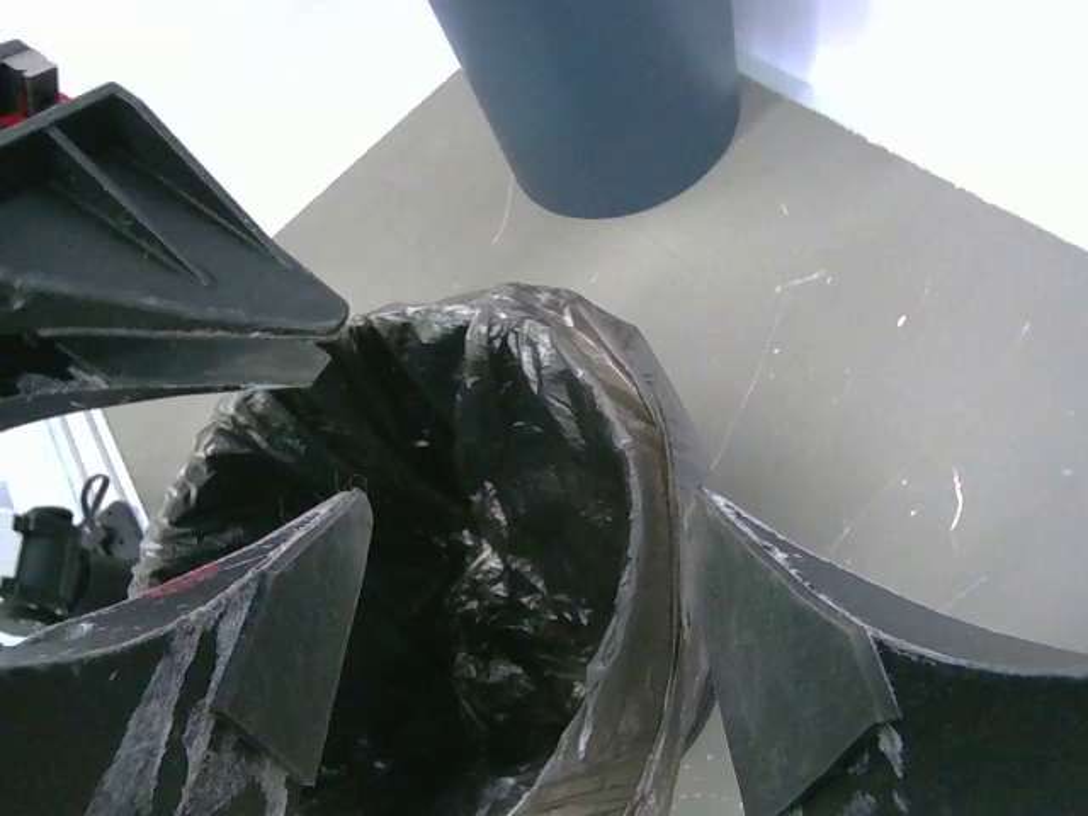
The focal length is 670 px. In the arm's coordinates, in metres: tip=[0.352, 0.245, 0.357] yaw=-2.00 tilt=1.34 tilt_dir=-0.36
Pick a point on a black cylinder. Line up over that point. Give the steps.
Black cylinder: pixel (609, 97)
Spot straight below the gripper: (684, 659)
Gap right in the picture ≈ -0.005 m
Gap up in the picture ≈ 0.379 m
Picture right, in the arm's axes = (cos(yaw), sin(yaw)) = (cos(-2.00), sin(-2.00)) = (-0.416, -0.909)
Picture up, in the arm's axes = (-sin(yaw), cos(yaw)) = (0.909, -0.416)
Move = gap right · picture right + gap up · picture up = -0.005 · (-0.416, -0.909) + 0.379 · (0.909, -0.416) = (0.347, -0.153) m
New position = tip + move = (0.352, 0.245) + (0.347, -0.153) = (0.699, 0.092) m
Length of the move = √(0.347² + (-0.153)²) = 0.379 m
Lined up already (within 0.02 m)? 0.379 ≥ 0.02, so no
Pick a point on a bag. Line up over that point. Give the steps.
Bag: pixel (522, 679)
Spot straight below the gripper: (684, 659)
Gap right in the picture ≈ -0.094 m
Gap up in the picture ≈ -0.013 m
Picture right, in the arm's axes = (cos(yaw), sin(yaw)) = (cos(-2.00), sin(-2.00)) = (-0.416, -0.909)
Picture up, in the arm's axes = (-sin(yaw), cos(yaw)) = (0.909, -0.416)
Move = gap right · picture right + gap up · picture up = -0.094 · (-0.416, -0.909) + (-0.013) · (0.909, -0.416) = (0.027, 0.091) m
New position = tip + move = (0.352, 0.245) + (0.027, 0.091) = (0.379, 0.336) m
Length of the move = √(0.027² + 0.091²) = 0.095 m
Lined up already (within 0.02 m)? 0.095 ≥ 0.02, so no
